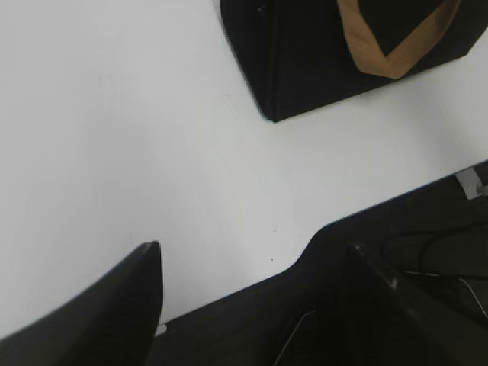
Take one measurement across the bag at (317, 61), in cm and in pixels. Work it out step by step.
True size ≈ 24.5 cm
Edges: (237, 61), (451, 61)
Apparent size = 451 - 237 = 214 px
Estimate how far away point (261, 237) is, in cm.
37.1
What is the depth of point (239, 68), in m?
0.447
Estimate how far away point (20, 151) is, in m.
0.406
